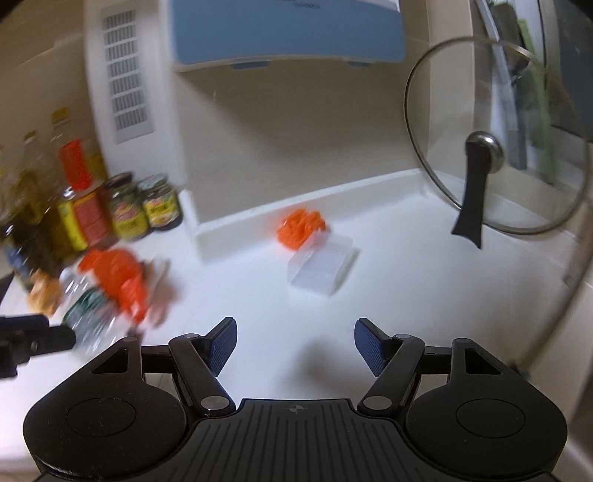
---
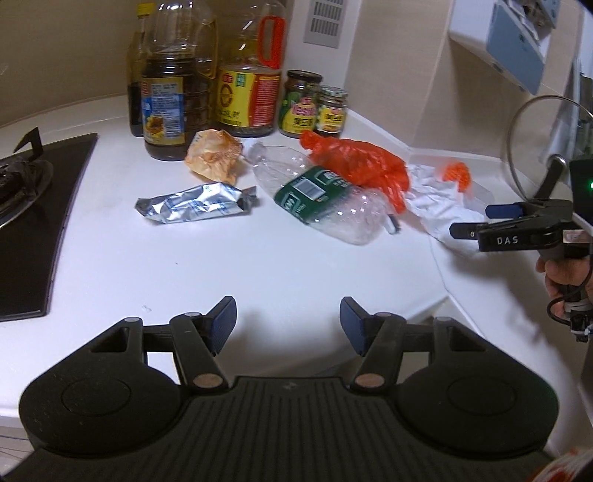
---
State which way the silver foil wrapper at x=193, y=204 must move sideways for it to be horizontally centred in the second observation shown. right
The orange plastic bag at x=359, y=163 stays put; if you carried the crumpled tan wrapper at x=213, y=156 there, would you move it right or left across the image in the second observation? right
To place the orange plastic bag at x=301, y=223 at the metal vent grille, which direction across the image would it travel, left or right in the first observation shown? left
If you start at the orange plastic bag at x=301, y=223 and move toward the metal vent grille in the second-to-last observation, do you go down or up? up
